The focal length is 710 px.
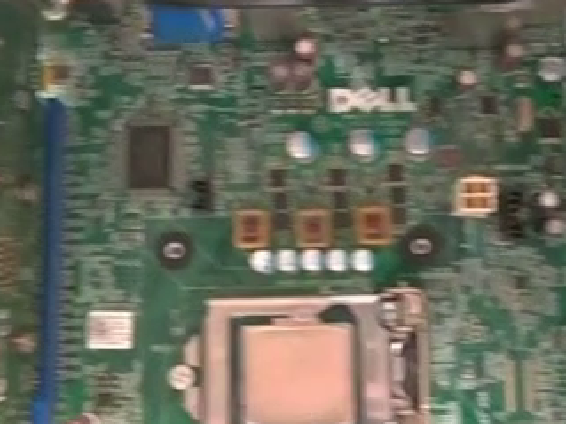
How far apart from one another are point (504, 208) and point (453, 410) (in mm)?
63

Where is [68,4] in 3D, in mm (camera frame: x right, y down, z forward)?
(-68, -66, 226)

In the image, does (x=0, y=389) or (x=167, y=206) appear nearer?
(x=0, y=389)

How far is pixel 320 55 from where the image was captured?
8.74 inches

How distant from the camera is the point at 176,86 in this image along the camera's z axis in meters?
0.22

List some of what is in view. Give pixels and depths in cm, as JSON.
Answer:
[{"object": "cpu", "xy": [297, 375], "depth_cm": 20.5}, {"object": "metal-framed socket", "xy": [403, 375], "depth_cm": 20.7}, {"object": "green motherboard", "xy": [453, 279], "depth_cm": 21.3}]

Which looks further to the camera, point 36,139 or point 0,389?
point 36,139

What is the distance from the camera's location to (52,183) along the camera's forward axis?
0.692ft

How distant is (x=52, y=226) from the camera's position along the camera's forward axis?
21.1 centimetres

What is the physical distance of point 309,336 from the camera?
0.21m

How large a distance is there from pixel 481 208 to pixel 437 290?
0.03m

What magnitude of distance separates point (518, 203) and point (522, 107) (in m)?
0.03

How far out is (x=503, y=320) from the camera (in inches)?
8.30

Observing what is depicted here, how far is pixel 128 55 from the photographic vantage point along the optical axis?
0.22 m

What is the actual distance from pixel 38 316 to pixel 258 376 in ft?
0.21

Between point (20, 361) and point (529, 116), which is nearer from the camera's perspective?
point (20, 361)

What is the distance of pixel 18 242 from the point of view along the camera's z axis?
0.19 metres

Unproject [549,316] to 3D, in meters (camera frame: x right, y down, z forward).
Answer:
(0.081, 0.032, 0.210)
